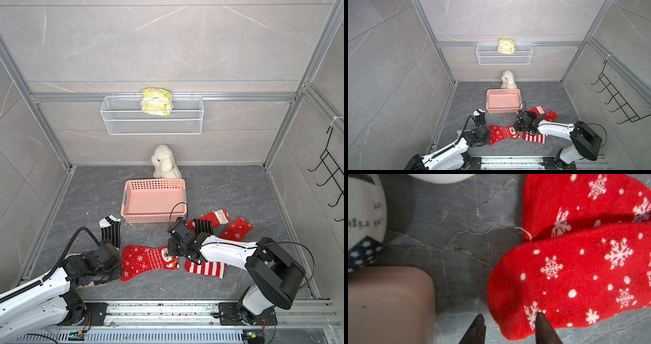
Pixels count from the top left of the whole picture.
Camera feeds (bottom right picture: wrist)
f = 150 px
Compute the up-down displacement of the brownish-pink block near [366, 319] from the gripper's pointing axis in the end effector's frame. In m, please. Reply in plain English. Answer: About 0.029 m up.
Quick one: is the brownish-pink block near [366, 319] leftward of the tool tip? Answer yes or no. Answer: yes
How much distance separates the camera from the brownish-pink block near [366, 319] in m? Reply in plain English. Answer: The camera is 0.066 m from the brownish-pink block near [366, 319].
